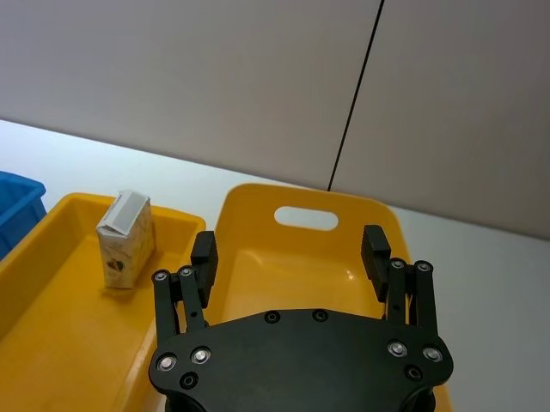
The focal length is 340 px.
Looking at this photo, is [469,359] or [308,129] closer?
[469,359]

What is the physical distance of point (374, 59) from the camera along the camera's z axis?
460 millimetres

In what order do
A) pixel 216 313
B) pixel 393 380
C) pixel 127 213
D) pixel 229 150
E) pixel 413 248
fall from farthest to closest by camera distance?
pixel 229 150 → pixel 413 248 → pixel 216 313 → pixel 127 213 → pixel 393 380

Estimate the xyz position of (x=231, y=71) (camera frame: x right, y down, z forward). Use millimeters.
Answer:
(-66, -202, 507)

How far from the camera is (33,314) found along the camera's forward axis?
367 mm

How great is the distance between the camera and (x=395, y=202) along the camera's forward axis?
608mm

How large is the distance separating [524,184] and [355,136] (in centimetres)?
28.5

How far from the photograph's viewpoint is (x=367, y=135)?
0.53 metres

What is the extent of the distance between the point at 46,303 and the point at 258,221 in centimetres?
26.0

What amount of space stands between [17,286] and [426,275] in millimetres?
396

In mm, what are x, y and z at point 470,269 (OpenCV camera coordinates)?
(297, 98, 511)

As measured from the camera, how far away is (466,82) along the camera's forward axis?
1.500 ft

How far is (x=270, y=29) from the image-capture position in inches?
18.07

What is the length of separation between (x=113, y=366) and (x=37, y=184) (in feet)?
0.81

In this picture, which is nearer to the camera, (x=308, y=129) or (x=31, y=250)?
(x=31, y=250)

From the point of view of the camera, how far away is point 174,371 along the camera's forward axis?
105 millimetres

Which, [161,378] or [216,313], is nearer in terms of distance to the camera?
[161,378]

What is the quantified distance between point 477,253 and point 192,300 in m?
0.54

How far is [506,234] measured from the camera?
1.929 feet

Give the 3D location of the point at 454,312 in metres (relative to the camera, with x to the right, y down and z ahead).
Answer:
(0.240, 0.142, 0.450)

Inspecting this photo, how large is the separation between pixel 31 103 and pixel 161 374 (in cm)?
69.3

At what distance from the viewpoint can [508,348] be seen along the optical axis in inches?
16.47

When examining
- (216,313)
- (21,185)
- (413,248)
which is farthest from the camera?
(413,248)
